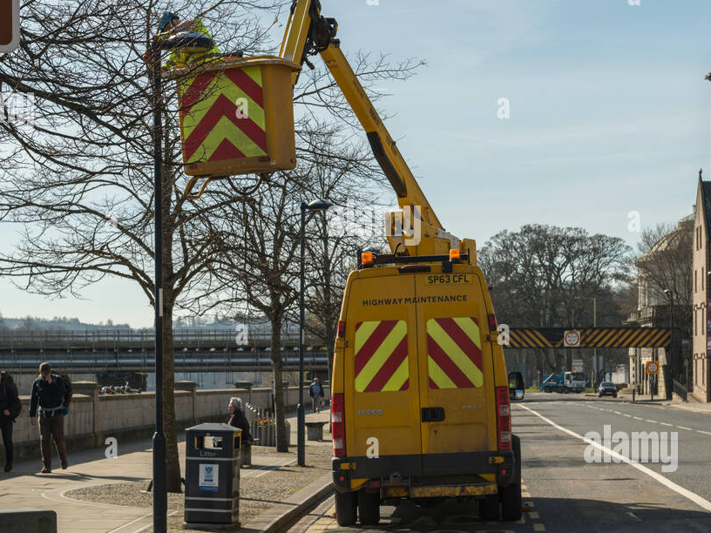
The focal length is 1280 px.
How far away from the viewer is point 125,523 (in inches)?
613

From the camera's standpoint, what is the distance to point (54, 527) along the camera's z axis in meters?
11.2

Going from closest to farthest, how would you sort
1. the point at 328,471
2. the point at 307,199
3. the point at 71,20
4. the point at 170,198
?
the point at 71,20 < the point at 170,198 < the point at 328,471 < the point at 307,199

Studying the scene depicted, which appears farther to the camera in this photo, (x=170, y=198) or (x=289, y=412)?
(x=289, y=412)

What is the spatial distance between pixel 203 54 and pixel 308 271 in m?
25.5

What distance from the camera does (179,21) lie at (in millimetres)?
12581

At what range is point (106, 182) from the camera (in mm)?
17155

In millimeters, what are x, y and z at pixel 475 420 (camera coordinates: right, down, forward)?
(1431, 1836, 15260)

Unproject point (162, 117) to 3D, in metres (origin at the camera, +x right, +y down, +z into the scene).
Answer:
(-1.84, -1.42, 12.20)

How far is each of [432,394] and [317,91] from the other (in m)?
4.41

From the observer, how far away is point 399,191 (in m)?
18.5

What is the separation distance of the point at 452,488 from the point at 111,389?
4720 centimetres

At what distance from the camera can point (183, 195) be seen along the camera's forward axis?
15.6 meters

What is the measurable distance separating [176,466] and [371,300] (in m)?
5.98

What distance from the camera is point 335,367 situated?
1520 cm

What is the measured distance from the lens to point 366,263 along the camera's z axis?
15.9m

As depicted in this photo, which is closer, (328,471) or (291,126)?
(291,126)

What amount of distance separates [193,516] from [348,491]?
1.92m

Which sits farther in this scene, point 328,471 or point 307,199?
point 307,199

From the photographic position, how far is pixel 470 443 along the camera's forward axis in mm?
15215

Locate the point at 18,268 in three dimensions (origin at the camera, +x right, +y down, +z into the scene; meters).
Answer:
(-4.97, 0.03, 18.96)

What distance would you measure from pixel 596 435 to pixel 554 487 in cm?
1896

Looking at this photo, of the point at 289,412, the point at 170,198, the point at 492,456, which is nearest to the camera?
the point at 492,456
